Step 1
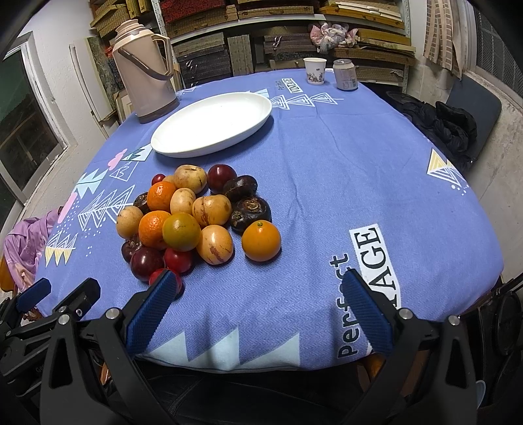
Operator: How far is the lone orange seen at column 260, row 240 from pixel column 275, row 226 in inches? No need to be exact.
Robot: 2 inches.
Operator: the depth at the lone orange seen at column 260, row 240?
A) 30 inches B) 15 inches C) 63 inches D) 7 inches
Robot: D
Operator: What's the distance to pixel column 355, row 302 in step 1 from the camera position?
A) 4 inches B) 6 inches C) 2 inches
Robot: A
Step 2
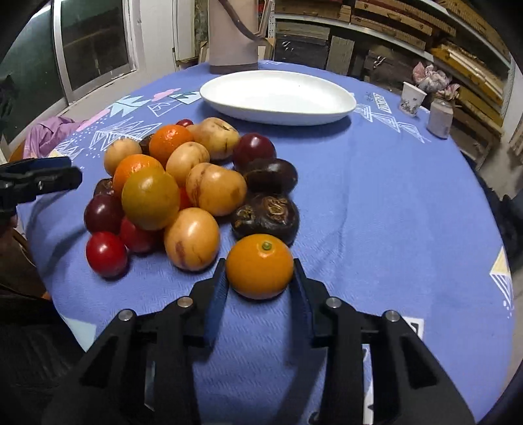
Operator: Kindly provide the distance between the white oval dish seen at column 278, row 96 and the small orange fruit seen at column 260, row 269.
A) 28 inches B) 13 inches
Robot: B
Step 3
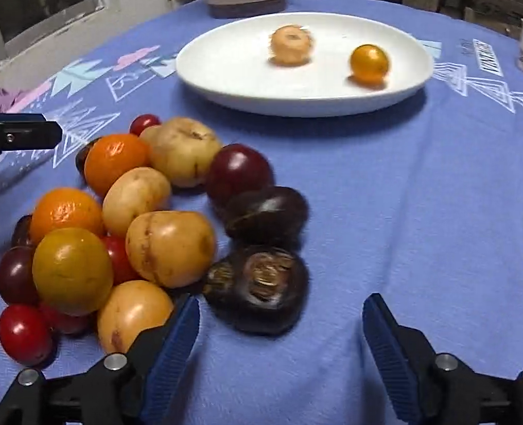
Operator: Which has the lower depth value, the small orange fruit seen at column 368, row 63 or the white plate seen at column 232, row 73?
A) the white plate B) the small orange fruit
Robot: B
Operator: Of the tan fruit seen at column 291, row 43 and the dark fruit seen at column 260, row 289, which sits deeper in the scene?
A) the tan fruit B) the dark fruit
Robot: A
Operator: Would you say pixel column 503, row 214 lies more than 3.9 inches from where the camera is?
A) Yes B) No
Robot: A
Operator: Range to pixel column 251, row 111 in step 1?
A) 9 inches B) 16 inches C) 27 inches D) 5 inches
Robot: B
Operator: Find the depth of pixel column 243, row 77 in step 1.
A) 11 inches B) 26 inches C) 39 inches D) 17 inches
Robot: B
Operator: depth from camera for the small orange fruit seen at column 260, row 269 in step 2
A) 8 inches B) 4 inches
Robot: B
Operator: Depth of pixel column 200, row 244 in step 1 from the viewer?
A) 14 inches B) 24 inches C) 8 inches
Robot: C
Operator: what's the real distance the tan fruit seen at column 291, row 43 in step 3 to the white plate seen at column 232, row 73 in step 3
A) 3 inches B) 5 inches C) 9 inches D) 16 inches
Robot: A
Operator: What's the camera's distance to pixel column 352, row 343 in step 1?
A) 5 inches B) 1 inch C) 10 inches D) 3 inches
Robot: A
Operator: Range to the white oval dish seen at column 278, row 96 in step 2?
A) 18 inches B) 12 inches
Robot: B
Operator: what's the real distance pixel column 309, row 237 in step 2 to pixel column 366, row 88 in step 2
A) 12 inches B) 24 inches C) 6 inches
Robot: B
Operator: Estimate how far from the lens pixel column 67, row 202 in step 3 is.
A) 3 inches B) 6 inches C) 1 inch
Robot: B
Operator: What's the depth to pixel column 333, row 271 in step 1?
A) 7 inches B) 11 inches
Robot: A
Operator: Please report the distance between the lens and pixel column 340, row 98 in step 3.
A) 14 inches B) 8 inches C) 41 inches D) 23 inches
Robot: B
